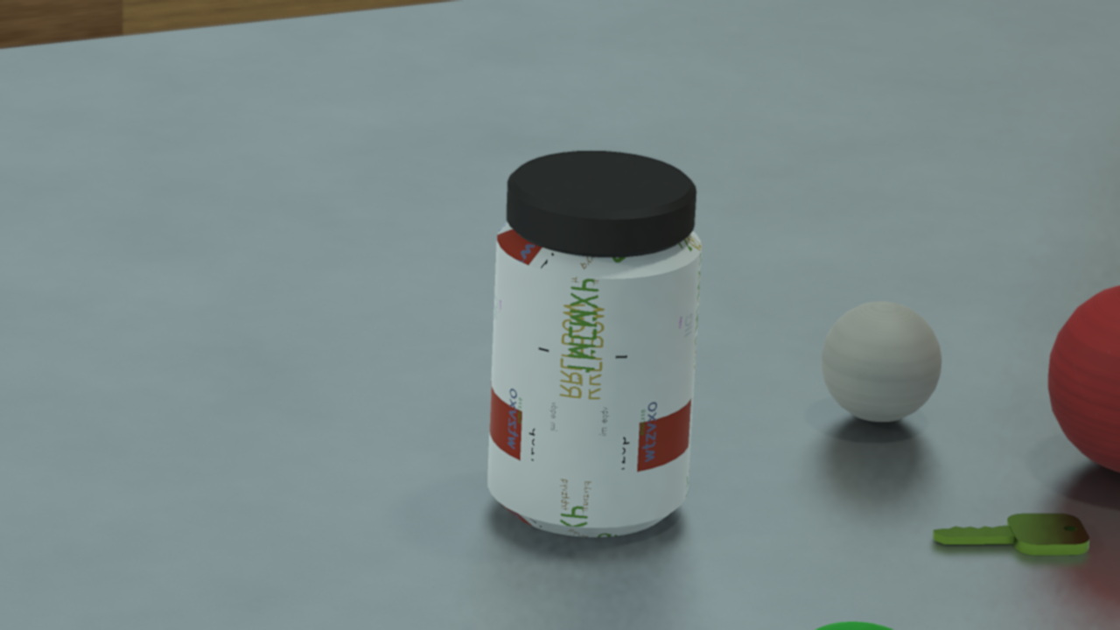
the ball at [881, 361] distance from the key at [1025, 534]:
9 centimetres
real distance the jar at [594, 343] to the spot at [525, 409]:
3 centimetres
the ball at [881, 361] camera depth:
131 centimetres
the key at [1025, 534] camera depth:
125 centimetres
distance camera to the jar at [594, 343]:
121 centimetres
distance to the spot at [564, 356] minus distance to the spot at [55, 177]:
-31 centimetres
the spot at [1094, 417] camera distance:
128 centimetres
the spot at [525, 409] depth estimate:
123 centimetres
